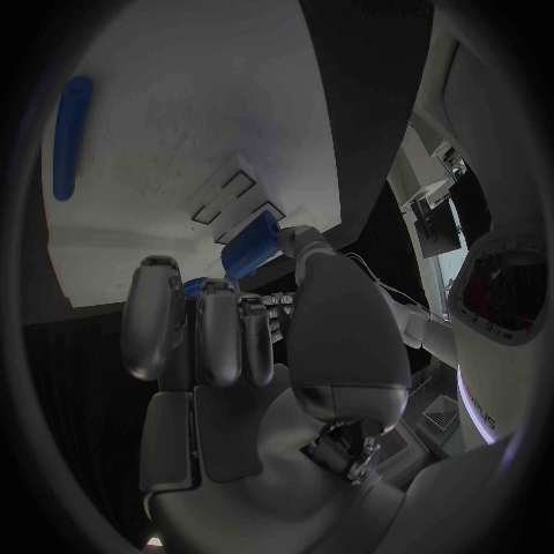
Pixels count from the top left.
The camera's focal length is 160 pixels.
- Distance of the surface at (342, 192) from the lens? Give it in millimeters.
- 194 millimeters
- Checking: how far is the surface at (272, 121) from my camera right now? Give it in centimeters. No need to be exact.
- 8 centimeters
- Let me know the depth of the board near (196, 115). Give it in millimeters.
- 58 millimeters
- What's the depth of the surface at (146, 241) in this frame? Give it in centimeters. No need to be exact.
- 12 centimeters
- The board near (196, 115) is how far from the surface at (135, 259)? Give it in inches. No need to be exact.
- 5 inches
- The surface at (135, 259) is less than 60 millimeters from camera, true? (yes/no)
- no
